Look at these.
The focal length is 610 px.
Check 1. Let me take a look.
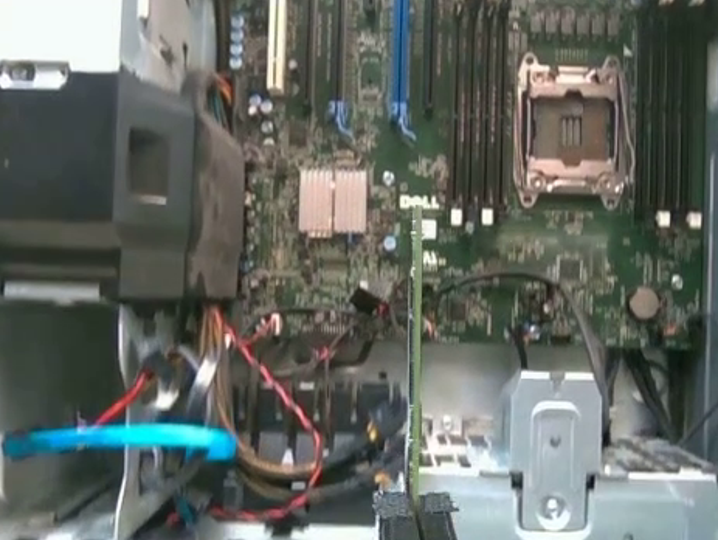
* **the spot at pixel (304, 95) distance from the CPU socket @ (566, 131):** 177 millimetres
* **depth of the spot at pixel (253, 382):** 336 millimetres
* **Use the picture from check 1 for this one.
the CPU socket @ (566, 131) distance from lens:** 404 millimetres
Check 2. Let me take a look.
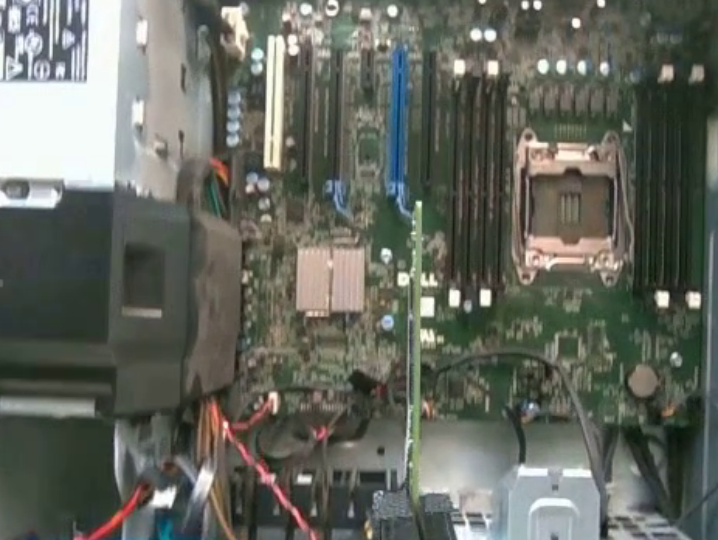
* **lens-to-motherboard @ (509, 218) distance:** 404 millimetres
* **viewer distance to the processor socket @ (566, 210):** 402 millimetres
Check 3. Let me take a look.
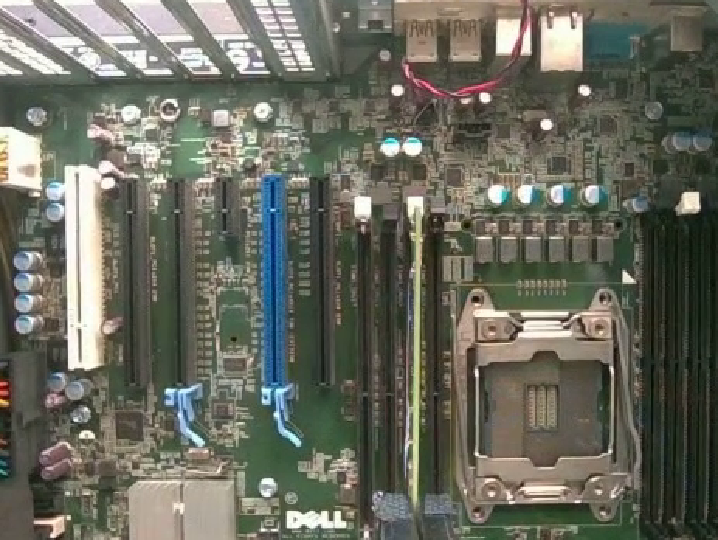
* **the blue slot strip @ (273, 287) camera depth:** 268 millimetres
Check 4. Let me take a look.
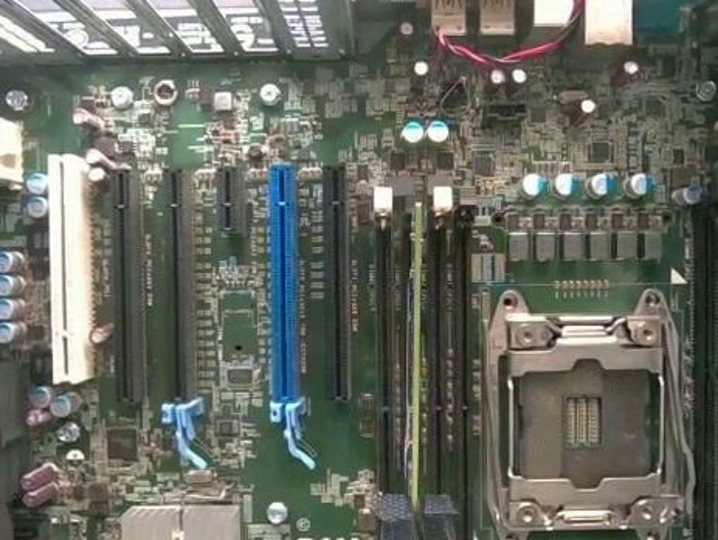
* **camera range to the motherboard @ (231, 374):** 246 millimetres
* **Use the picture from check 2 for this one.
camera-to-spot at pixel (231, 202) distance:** 393 millimetres
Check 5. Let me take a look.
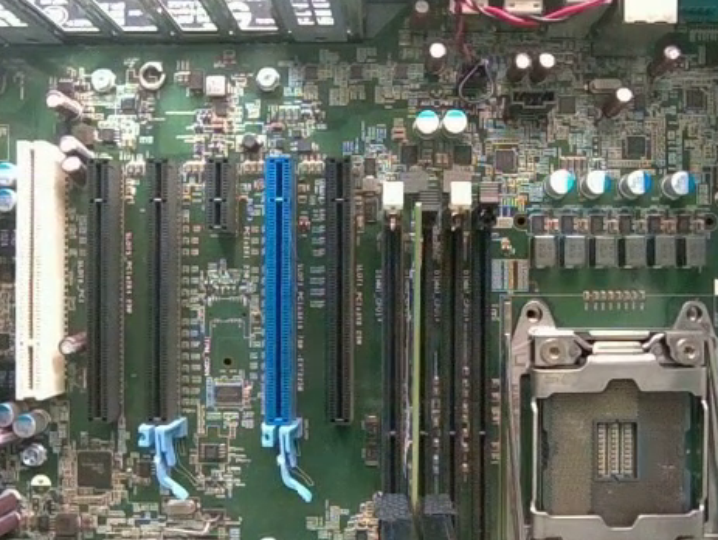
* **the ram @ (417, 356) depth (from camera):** 212 millimetres
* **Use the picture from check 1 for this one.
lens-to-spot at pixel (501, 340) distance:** 402 millimetres
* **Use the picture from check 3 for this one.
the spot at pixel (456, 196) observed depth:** 271 millimetres
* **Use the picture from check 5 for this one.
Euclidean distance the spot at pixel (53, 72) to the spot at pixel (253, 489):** 166 millimetres
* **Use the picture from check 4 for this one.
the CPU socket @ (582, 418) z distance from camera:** 237 millimetres
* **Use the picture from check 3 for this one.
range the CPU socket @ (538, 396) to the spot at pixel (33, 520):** 231 millimetres
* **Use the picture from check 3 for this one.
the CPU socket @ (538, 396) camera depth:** 266 millimetres
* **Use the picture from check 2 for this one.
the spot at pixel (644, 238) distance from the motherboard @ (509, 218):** 91 millimetres
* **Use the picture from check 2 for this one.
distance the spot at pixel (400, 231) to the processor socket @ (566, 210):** 111 millimetres
